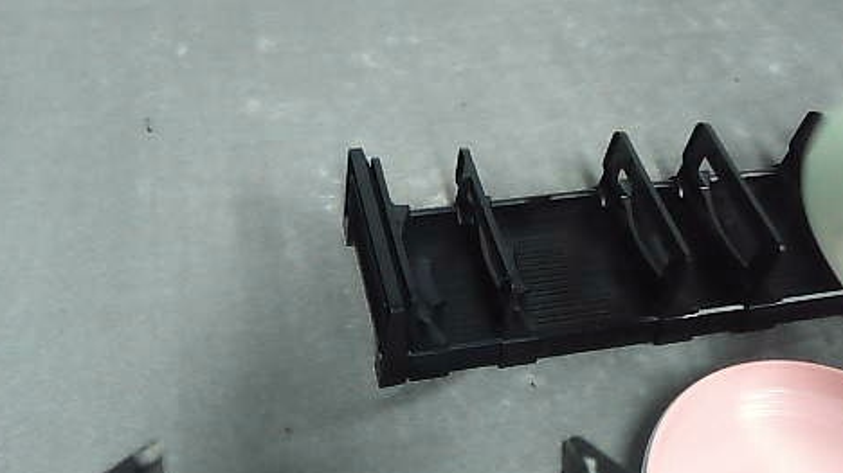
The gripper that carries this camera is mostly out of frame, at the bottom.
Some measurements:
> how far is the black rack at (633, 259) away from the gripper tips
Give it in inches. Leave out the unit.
16.9
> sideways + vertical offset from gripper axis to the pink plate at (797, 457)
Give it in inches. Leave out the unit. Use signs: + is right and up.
(9.3, -7.3)
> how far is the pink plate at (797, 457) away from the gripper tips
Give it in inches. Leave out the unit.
16.2
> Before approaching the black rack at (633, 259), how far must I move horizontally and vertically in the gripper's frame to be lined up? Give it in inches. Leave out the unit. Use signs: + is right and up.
(6.6, -4.1)
